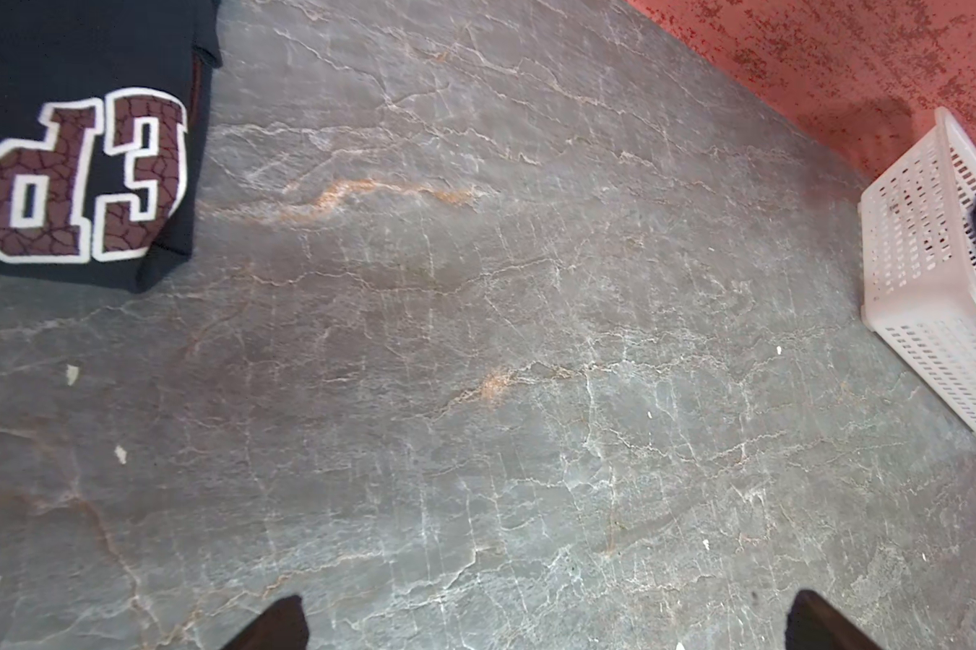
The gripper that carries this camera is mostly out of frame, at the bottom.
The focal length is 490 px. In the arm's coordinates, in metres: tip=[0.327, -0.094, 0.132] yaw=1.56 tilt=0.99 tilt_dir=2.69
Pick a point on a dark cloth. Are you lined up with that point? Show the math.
Dark cloth: pixel (33, 104)
Going straight down, the gripper lands at: (368, 593)
Offset right in the image ≈ -0.127 m
Offset up in the image ≈ 0.135 m
Image right, in the arm's axes = (cos(yaw), sin(yaw)) = (cos(1.56), sin(1.56)) = (0.011, 1.000)
Image up, in the arm's axes = (-sin(yaw), cos(yaw)) = (-1.000, 0.011)
Move = offset right × image right + offset up × image up = -0.127 × (0.011, 1.000) + 0.135 × (-1.000, 0.011) = (-0.136, -0.126) m
Goal = tip + move = (0.327, -0.094) + (-0.136, -0.126) = (0.191, -0.220) m
Distance to move = √((-0.136)² + (-0.126)²) = 0.185 m
Lined up (within 0.02 m)? 0.185 ≥ 0.02, so no
